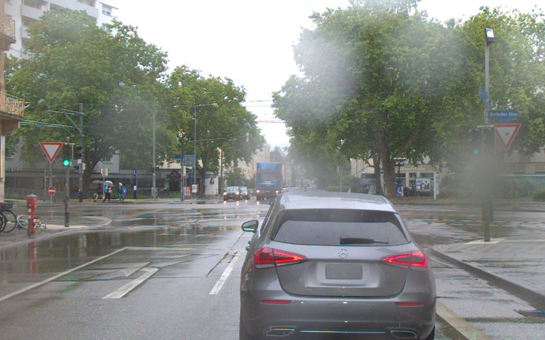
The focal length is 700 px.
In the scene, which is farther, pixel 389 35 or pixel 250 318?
pixel 389 35

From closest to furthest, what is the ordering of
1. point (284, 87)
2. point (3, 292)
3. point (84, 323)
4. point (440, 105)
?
point (84, 323), point (3, 292), point (440, 105), point (284, 87)

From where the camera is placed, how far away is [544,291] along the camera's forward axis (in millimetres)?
9437

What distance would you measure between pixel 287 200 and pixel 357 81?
2673 inches

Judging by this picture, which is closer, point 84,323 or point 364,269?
point 364,269

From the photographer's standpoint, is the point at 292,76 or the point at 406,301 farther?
the point at 292,76

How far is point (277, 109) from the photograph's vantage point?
68.2 m

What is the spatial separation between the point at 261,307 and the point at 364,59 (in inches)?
2207

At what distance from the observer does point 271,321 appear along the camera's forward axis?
18.8 feet

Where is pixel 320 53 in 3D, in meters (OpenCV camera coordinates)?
(4.23, -9.72, 61.48)

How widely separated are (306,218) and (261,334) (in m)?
0.98

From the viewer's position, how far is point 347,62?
60681mm

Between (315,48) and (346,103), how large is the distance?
550cm

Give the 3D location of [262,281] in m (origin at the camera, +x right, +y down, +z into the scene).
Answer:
(-0.08, 0.88, 5.83)

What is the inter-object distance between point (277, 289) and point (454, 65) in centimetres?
5609

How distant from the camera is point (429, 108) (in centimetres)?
7247

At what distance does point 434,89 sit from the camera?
62.6 meters

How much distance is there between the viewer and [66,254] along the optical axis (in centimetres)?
2696

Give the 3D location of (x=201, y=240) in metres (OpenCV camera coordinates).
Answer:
(-0.58, 0.55, 5.77)

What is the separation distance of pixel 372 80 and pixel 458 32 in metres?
9.28

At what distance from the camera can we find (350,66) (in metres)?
60.1

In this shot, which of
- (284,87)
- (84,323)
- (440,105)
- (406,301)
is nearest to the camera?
(406,301)

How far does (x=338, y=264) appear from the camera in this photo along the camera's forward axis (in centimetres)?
580
